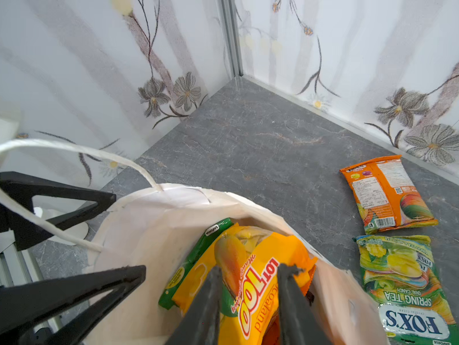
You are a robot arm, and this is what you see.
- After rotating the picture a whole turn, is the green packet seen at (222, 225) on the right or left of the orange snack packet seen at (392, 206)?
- Left
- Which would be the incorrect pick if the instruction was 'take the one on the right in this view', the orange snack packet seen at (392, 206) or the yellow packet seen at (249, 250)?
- The yellow packet
